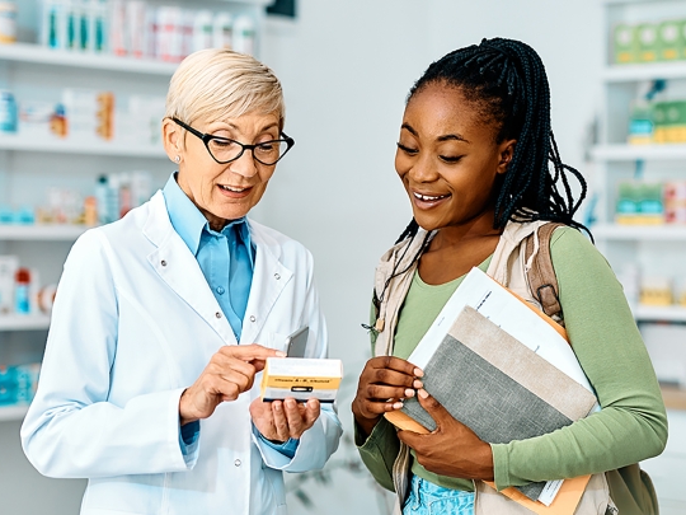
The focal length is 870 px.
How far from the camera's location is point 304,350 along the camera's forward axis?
5.08 ft

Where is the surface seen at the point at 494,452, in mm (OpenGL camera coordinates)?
(231, -296, -1319)

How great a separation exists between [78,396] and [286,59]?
2793mm

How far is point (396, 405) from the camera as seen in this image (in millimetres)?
1392

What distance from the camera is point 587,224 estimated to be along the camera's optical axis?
415 cm

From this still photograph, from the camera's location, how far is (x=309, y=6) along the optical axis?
4040mm

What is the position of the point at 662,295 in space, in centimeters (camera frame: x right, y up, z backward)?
(148, -18, -398)

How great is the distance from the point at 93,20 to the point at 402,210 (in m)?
1.87

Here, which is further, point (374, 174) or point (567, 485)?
point (374, 174)

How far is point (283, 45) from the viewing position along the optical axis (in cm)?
395

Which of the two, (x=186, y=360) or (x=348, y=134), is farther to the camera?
(x=348, y=134)

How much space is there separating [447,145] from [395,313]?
0.32 metres

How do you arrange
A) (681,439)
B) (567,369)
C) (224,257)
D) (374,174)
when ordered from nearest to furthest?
(567,369) < (224,257) < (681,439) < (374,174)

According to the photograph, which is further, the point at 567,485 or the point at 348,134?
the point at 348,134

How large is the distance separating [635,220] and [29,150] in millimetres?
2633

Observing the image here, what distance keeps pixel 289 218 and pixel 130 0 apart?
1159 millimetres

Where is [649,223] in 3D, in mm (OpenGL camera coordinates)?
(1408, 157, -3958)

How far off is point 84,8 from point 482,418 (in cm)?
250

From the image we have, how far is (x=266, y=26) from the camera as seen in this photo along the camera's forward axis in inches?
153

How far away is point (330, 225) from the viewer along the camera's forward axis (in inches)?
163

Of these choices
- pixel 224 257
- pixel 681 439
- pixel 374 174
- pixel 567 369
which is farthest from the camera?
pixel 374 174

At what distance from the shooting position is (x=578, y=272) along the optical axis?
4.38 feet

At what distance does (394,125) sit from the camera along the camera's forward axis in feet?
14.7
